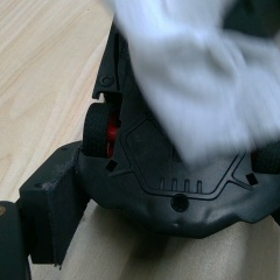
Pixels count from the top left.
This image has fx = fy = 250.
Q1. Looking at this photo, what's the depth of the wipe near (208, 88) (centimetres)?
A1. 7.3

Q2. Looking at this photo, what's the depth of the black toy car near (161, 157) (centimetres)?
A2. 7.3

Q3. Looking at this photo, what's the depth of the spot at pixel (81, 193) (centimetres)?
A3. 8.6

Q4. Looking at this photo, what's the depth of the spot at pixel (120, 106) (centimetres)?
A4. 8.4

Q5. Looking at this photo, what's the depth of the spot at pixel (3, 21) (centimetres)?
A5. 18.5

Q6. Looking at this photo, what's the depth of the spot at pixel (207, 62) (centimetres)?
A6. 7.0

